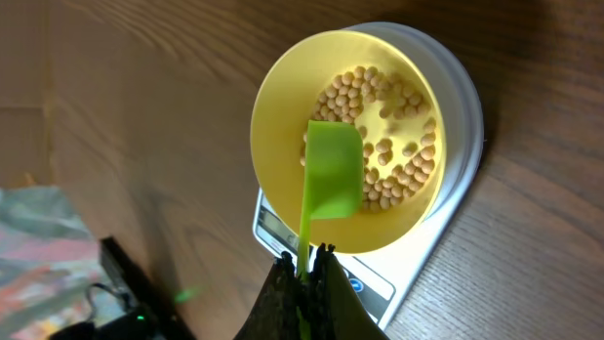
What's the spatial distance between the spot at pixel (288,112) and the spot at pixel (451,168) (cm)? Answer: Straight line: 10.6 cm.
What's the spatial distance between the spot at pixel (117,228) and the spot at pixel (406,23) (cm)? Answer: Straight line: 59.3 cm.
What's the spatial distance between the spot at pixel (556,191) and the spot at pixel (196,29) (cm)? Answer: Straight line: 36.0 cm.
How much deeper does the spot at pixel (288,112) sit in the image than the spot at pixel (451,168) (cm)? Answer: 3.5 cm more distance.
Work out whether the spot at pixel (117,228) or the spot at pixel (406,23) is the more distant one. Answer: The spot at pixel (117,228) is farther.
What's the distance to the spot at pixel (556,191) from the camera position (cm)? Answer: The spot at pixel (556,191) sits about 18.0 cm away.
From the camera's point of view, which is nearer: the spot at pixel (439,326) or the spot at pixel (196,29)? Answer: The spot at pixel (439,326) is the nearer one.
